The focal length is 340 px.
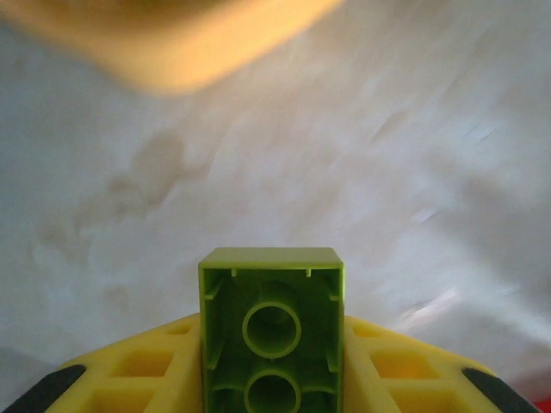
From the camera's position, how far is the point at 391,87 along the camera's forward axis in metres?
0.165

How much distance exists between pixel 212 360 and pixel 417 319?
0.120m

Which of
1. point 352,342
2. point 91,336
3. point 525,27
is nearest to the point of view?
point 352,342

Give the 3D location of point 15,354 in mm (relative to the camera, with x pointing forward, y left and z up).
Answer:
(145, 110, -63)

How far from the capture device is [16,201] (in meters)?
0.149

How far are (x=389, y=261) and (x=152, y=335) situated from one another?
0.385ft

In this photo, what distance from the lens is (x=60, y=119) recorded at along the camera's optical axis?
0.152 meters

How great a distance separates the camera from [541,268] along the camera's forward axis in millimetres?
166

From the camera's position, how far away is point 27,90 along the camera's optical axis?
0.151m

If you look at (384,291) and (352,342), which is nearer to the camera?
(352,342)

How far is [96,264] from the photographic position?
150mm

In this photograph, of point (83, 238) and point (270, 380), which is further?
point (83, 238)

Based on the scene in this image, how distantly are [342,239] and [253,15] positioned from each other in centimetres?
11.4

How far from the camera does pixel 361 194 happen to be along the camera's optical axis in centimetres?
16.1

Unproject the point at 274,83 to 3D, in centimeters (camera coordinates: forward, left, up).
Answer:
(16.0, -0.2, 6.0)

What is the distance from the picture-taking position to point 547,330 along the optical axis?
0.164m

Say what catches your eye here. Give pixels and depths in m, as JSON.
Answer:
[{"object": "lime brick", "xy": [271, 327], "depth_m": 0.086}]

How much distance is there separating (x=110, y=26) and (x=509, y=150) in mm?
200
